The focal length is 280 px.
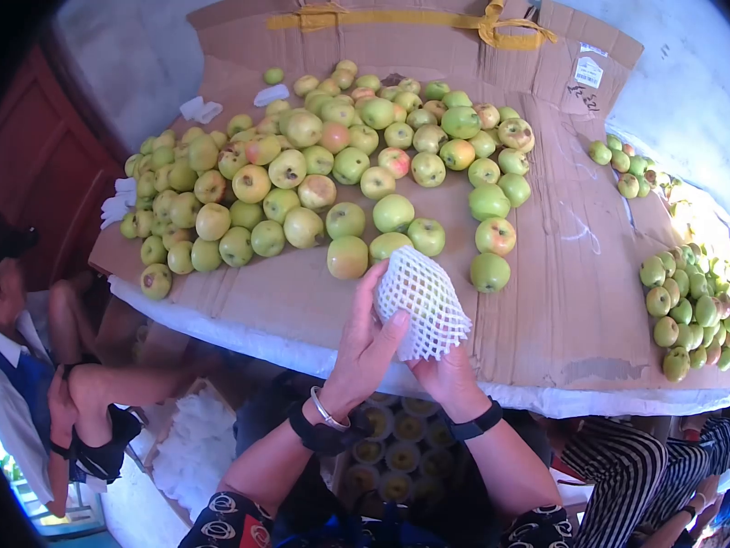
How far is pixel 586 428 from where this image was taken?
439mm

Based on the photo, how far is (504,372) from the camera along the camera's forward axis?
1.131ft

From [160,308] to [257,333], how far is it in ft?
0.751

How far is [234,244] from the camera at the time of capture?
40.7 cm

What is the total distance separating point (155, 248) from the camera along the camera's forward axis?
0.420 meters

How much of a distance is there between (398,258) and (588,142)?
2.331 ft

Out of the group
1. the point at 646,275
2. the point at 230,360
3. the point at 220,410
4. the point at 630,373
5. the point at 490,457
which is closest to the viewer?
the point at 490,457

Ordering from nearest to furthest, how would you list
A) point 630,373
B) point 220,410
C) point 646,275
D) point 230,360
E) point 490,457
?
point 490,457 < point 630,373 < point 646,275 < point 220,410 < point 230,360

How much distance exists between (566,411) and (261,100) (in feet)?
3.129

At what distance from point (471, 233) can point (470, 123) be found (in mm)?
195

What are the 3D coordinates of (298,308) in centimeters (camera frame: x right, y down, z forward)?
(-9.8, 5.0, 40.5)

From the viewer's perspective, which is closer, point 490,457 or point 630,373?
point 490,457

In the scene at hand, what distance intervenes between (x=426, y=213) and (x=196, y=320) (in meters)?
0.430

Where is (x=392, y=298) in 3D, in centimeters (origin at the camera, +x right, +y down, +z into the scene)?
(2.5, 2.2, 25.5)

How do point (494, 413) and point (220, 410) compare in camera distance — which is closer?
point (494, 413)

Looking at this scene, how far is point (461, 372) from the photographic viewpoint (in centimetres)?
26.5

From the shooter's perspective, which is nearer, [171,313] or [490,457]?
[490,457]

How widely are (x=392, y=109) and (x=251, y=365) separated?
77.4 cm

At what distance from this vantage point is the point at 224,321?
405 millimetres

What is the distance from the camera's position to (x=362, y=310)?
264 mm

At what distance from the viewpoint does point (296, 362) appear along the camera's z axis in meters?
0.389

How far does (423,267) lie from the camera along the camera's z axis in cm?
25.6

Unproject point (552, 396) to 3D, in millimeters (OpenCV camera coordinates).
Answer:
(281, 185, 323)
